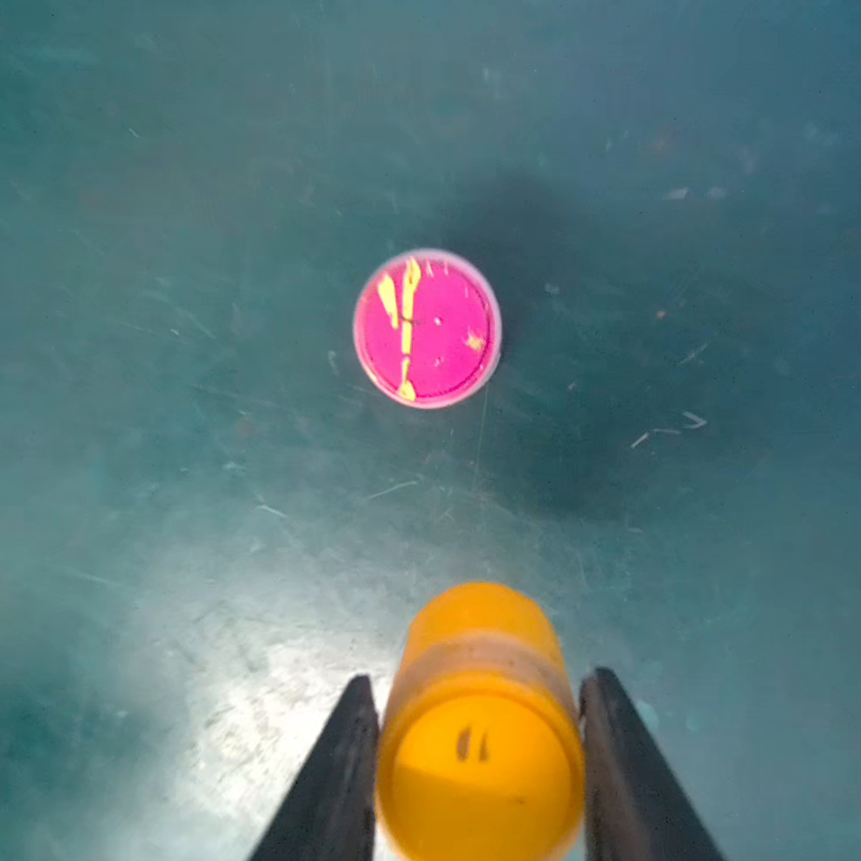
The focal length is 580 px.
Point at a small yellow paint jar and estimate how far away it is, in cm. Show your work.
Position in the image: (482, 750)
Edges: (381, 731), (582, 748)
Apparent size = sqrt((582 - 381)**2 + (748 - 731)**2) = 202 px
Real size ~ 2.9 cm
Depth = focal length * real size / apparent size = 580 * 2.9 / 202 = 8.3 cm
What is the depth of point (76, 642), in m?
0.175
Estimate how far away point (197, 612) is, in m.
0.172
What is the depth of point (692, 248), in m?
0.163
